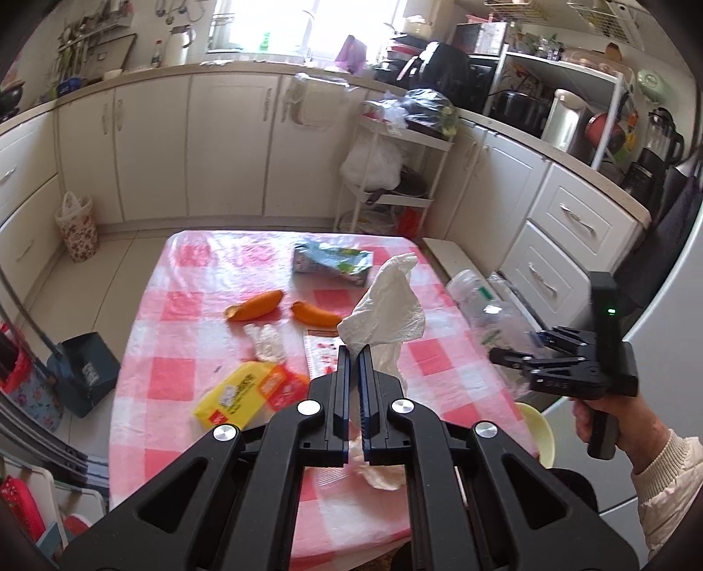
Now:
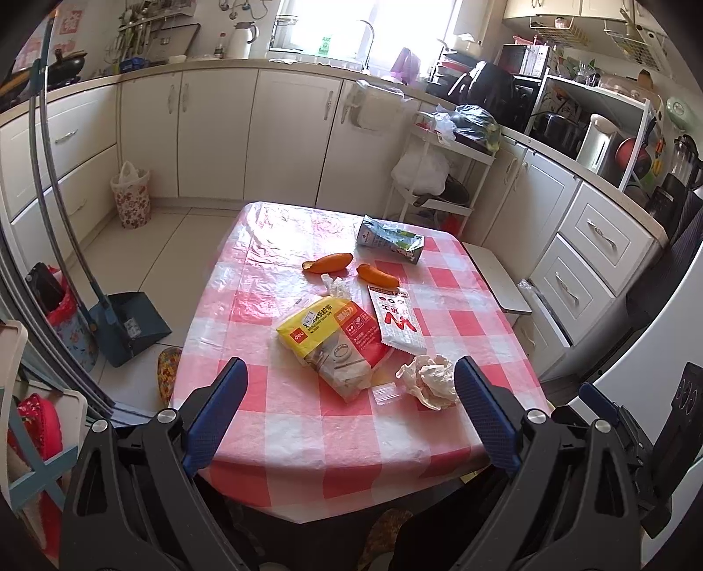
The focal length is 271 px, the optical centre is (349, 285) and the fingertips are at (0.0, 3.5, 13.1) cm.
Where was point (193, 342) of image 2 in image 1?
[117, 429]
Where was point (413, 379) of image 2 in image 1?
[359, 459]
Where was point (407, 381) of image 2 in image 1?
[353, 461]
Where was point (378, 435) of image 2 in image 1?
[327, 521]
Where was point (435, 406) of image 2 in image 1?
[391, 484]
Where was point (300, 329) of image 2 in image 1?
[219, 411]
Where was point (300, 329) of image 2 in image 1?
[218, 411]
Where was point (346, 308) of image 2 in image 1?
[271, 376]
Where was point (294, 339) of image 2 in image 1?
[213, 423]
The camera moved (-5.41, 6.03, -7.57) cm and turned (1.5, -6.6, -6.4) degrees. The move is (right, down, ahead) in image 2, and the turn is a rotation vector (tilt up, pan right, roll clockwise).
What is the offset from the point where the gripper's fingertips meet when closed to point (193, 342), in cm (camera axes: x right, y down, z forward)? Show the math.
In image 1: (117, 429)
Lens distortion: too large to triangulate
Depth by eye ≈ 27.0 cm
Right of the camera ≈ -17.9 cm
Down from the camera ≈ 6.6 cm
From the fingertips = (right, down, depth) − fingertips = (-17.9, 6.6, 27.0) − (0.0, 3.5, 13.1) = (-17.9, 3.1, 13.9) cm
Between the fingers? no
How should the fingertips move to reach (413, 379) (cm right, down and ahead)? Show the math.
In image 1: (359, 459)
Lens distortion: too large to triangulate
Depth by eye ≈ 27.5 cm
Right of the camera ≈ 6.9 cm
Down from the camera ≈ 10.2 cm
From the fingertips = (right, down, depth) − fingertips = (6.9, 10.2, 27.5) − (0.0, 3.5, 13.1) = (6.9, 6.7, 14.4) cm
Between the fingers? no
